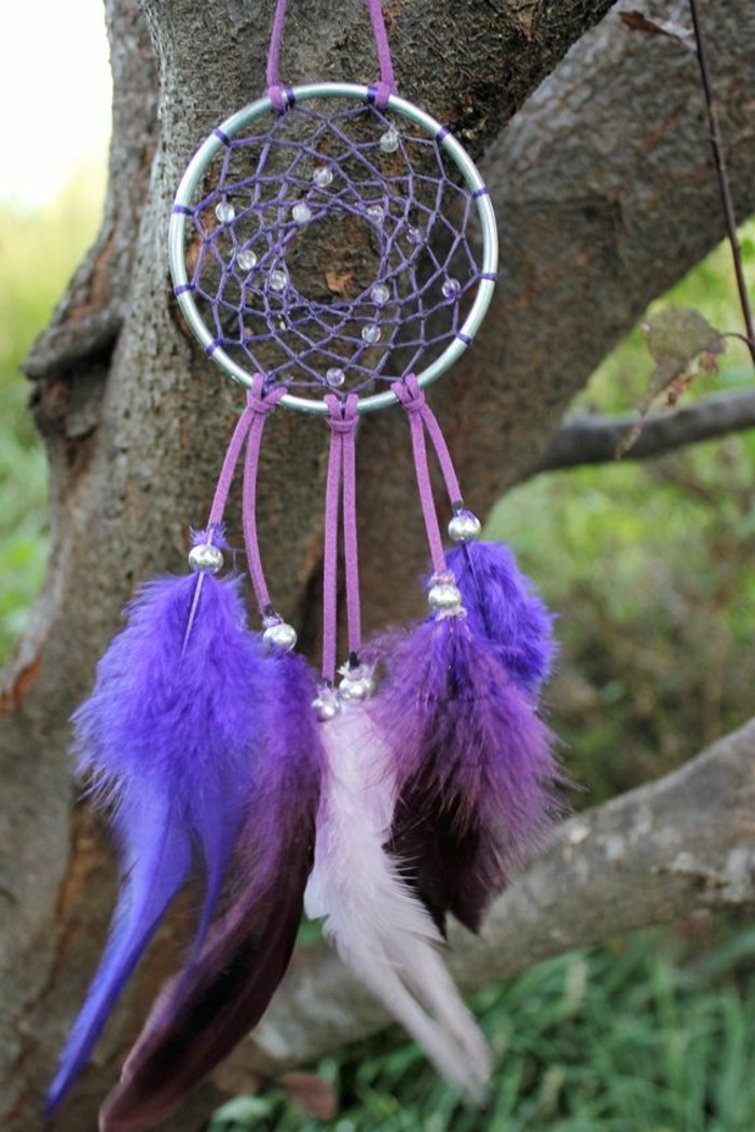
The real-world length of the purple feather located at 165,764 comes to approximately 6 inches.
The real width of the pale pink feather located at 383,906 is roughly 1 inch.
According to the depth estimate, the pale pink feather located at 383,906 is 18 inches from the camera.
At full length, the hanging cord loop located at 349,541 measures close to 3 inches.
